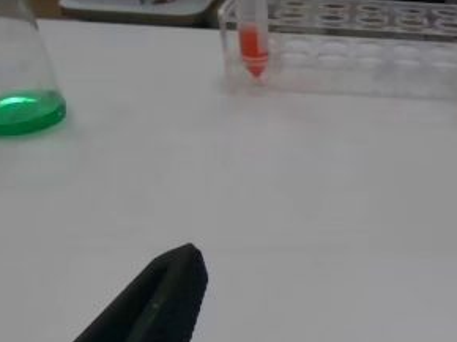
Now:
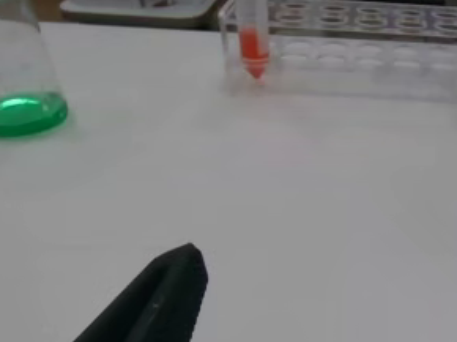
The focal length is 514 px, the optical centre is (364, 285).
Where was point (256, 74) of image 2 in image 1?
[256, 73]
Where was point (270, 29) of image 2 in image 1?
[270, 27]
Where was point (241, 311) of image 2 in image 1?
[241, 312]
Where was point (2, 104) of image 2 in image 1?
[0, 103]
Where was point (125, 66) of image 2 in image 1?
[124, 65]
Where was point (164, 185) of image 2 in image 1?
[163, 184]
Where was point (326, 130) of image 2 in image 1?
[327, 128]
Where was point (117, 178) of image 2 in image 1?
[115, 178]
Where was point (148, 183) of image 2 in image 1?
[147, 183]
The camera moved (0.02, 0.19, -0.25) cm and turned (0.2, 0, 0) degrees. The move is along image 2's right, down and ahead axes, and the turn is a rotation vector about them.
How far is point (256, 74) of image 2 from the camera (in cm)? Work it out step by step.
In image 1: (256, 73)
Lens distortion: small
Corrected for the turn = (256, 73) rotated by (-0.2, 0, 0) degrees = (256, 75)
Parallax in y = 75 - 74 = 1 px, too small to triangulate
Estimated depth ≈ 50.6 cm
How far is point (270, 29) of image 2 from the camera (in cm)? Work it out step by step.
In image 1: (270, 27)
Lens distortion: small
Corrected for the turn = (270, 27) rotated by (-0.2, 0, 0) degrees = (270, 29)
Parallax in x = 270 - 270 = 0 px, too small to triangulate
Estimated depth ≈ 47.9 cm
